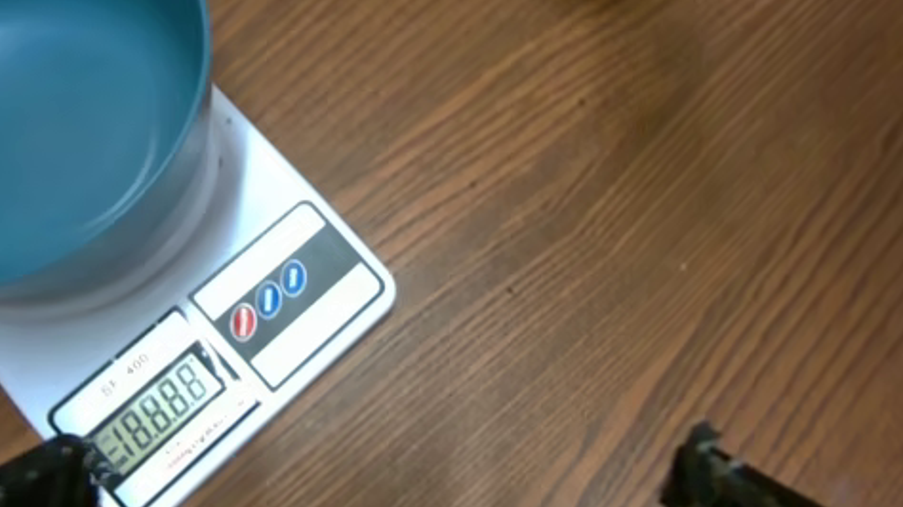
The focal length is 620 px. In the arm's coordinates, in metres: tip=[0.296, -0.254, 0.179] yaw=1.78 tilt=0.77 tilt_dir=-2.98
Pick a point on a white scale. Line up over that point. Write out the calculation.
White scale: at (153, 365)
Where the gripper would land: (369, 462)
Offset right in the image: about -0.091 m
Offset up in the image: about 0.037 m
Image right, in the arm's axes = (cos(yaw), sin(yaw)) = (cos(1.78), sin(1.78)) = (-0.208, 0.978)
Image up, in the arm's axes = (-sin(yaw), cos(yaw)) = (-0.978, -0.208)
Move = offset right * image right + offset up * image up = -0.091 * (-0.208, 0.978) + 0.037 * (-0.978, -0.208) = (-0.017, -0.097) m
Goal = tip + move = (0.296, -0.254) + (-0.017, -0.097) = (0.279, -0.351) m
Length of the move = sqrt((-0.017)^2 + (-0.097)^2) = 0.098 m
Already lined up (within 0.02 m)? 0.098 >= 0.02, so no
